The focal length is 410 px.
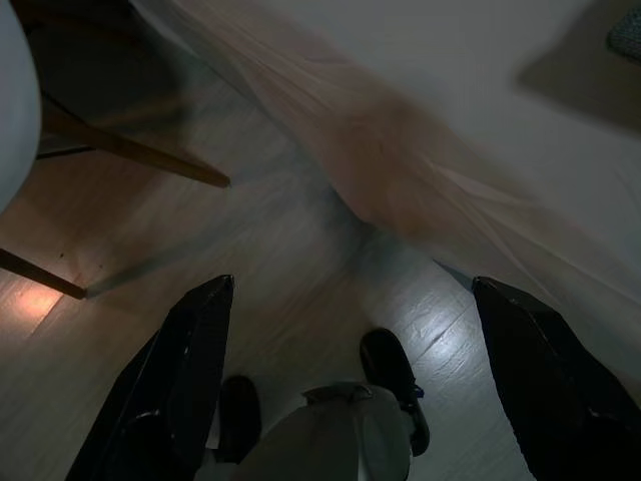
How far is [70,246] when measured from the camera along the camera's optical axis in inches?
30.77

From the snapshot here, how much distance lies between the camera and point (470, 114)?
0.705 ft

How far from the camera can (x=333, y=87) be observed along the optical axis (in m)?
0.259

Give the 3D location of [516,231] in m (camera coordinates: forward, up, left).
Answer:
(0.247, 0.000, -0.122)

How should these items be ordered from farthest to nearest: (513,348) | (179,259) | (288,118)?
(179,259), (288,118), (513,348)

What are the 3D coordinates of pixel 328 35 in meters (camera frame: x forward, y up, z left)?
(0.244, 0.120, -0.005)

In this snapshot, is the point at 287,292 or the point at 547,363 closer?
the point at 547,363

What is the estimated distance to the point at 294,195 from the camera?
0.696m

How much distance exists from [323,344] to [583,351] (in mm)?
613

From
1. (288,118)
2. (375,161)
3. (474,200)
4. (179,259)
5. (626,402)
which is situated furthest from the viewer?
(179,259)

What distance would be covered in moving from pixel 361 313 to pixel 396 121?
46.1cm

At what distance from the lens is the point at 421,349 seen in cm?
63.3

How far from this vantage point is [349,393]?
0.330m

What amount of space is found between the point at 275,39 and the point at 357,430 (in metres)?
0.271

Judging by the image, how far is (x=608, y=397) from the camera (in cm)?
6.7

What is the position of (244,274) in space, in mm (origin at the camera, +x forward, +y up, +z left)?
(702, -72, 131)

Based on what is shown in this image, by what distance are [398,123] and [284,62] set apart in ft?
0.322

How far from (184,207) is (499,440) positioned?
25.38 inches

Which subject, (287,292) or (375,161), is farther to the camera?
(287,292)

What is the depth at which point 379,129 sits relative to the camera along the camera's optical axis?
0.252 metres

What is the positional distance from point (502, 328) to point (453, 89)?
0.160 meters

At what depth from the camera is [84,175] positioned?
796 mm
